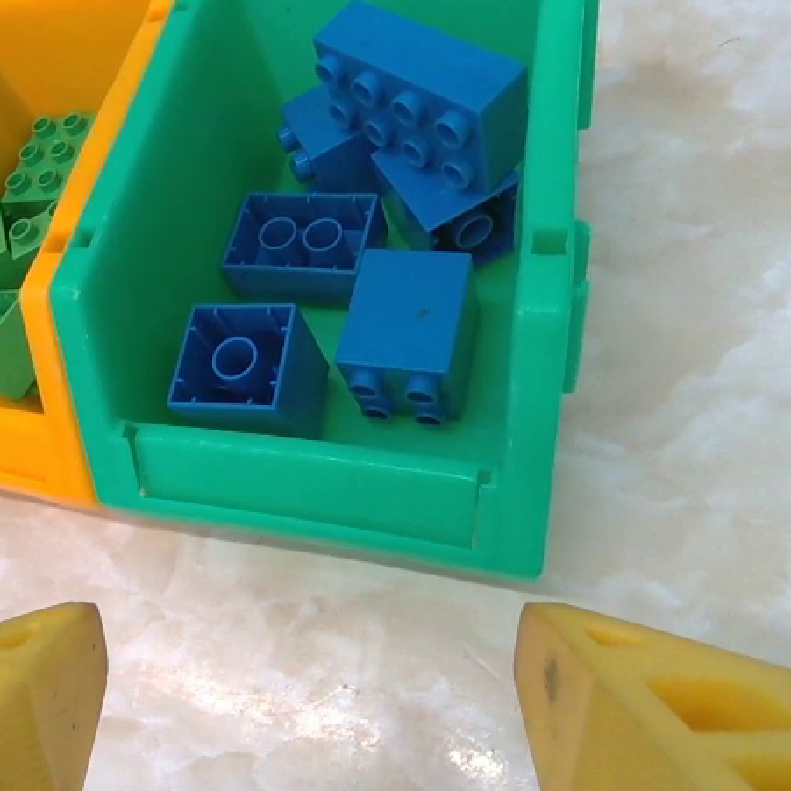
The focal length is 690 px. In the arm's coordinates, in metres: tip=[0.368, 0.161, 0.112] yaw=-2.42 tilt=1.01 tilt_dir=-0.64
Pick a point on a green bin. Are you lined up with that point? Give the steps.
Green bin: at (307, 484)
Going straight down, the gripper lands at: (436, 700)
Error right in the image ≈ -0.019 m
Error up in the image ≈ 0.045 m
Image right, in the arm's axes = (cos(yaw), sin(yaw)) = (cos(-2.42), sin(-2.42)) = (-0.751, -0.661)
Image up, in the arm's axes = (-sin(yaw), cos(yaw)) = (0.661, -0.751)
Move = error right * image right + error up * image up = -0.019 * (-0.751, -0.661) + 0.045 * (0.661, -0.751) = (0.044, -0.021) m
New position = tip + move = (0.368, 0.161) + (0.044, -0.021) = (0.412, 0.140) m
Distance to move = sqrt(0.044^2 + (-0.021)^2) = 0.049 m
Lined up (within 0.02 m)? 0.049 >= 0.02, so no
